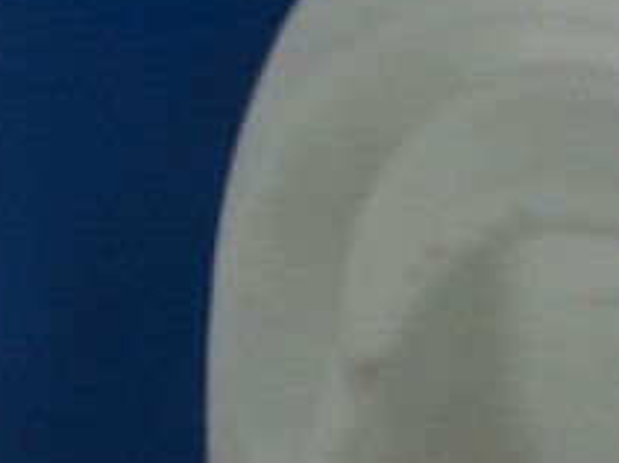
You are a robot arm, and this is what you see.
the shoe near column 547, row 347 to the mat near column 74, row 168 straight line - 5 centimeters
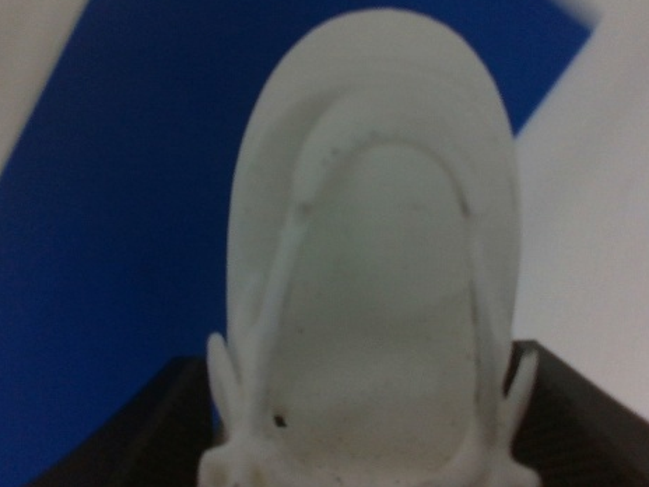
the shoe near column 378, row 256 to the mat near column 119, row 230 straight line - 7 centimeters
